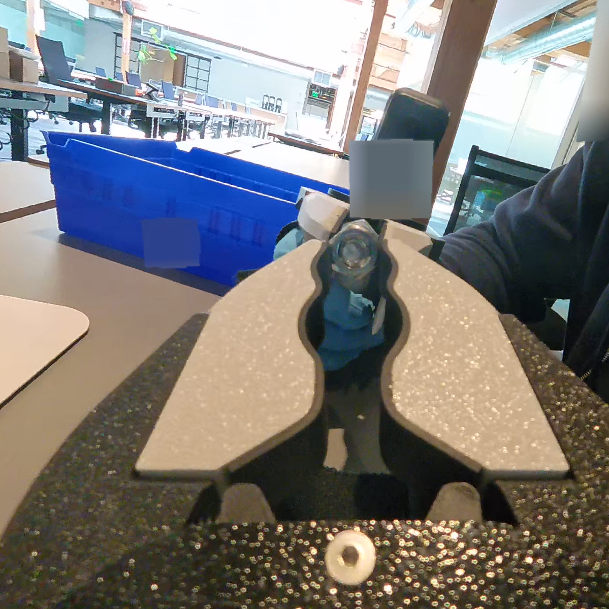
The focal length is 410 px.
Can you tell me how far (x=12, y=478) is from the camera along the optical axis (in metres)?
0.200

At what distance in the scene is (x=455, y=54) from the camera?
157.3 cm

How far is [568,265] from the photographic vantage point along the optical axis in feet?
1.274

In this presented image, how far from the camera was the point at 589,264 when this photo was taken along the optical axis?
13.88 inches

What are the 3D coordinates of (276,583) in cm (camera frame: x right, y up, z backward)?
(-0.2, -3.1, -5.0)

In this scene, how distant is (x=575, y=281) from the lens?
1.280ft

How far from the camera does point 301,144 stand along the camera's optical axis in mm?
3909

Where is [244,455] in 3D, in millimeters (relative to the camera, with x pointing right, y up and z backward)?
(-8, -23, -68)

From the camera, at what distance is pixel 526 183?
161.2cm

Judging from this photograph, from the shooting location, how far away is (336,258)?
13.3 centimetres

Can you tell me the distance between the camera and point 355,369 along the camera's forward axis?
0.331 m

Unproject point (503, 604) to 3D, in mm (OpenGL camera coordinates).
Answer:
(23, -33, -45)
